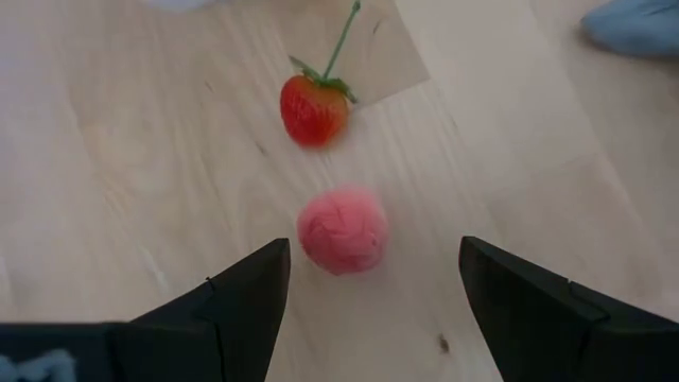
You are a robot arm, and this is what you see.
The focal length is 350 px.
i need the depth for the stemmed strawberry near (x=314, y=108)
I need it in metres. Use a full sentence. -> By my estimate, the stemmed strawberry near (x=314, y=108) is 0.117 metres from the camera.
For the stemmed strawberry near (x=314, y=108), what's the left/right correction for the gripper? I need it in metres. Use a full sentence. -> In the left-right direction, the stemmed strawberry near (x=314, y=108) is displaced from the claw by 0.019 metres to the left.
gripper cam: up or down to line up with the stemmed strawberry near (x=314, y=108)? Use a full sentence. -> For the fingers to point right at the stemmed strawberry near (x=314, y=108), the wrist-cam view says move up.
Looking at the image, is the pink ball near (x=342, y=228) situated on the gripper's left or right? Use a full sentence. -> Relative to the gripper, the pink ball near (x=342, y=228) is on the left.
